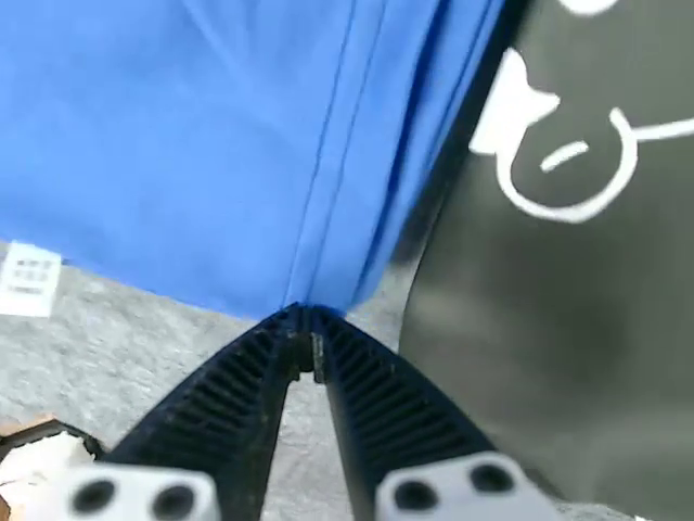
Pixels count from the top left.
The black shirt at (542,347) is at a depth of 0.133 metres.
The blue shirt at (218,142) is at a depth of 0.125 metres.
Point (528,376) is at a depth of 0.138 metres.
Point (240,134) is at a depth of 0.122 metres.
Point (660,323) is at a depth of 0.123 metres.
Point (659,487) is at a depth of 0.147 metres.
